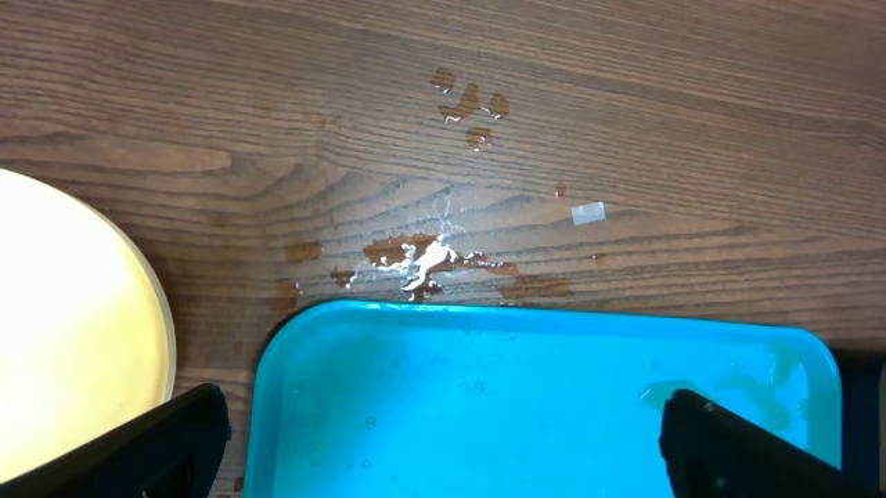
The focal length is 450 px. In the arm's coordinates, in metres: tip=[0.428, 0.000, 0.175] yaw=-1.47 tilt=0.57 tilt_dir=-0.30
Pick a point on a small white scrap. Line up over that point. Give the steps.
Small white scrap: pixel (589, 215)
Spot straight below the gripper: (371, 326)
Offset right in the image ≈ 0.148 m
Offset up in the image ≈ 0.073 m
Image right, in the arm's axes = (cos(yaw), sin(yaw)) = (cos(-1.47), sin(-1.47)) = (0.101, -0.995)
Image up, in the arm's axes = (-sin(yaw), cos(yaw)) = (0.995, 0.101)
Move = offset right × image right + offset up × image up = 0.148 × (0.101, -0.995) + 0.073 × (0.995, 0.101) = (0.088, -0.140) m
New position = tip + move = (0.428, 0.000) + (0.088, -0.140) = (0.516, -0.140) m
Length of the move = √(0.088² + (-0.140)²) = 0.165 m
Lined up before moving (within 0.02 m)? 0.165 ≥ 0.02, so no
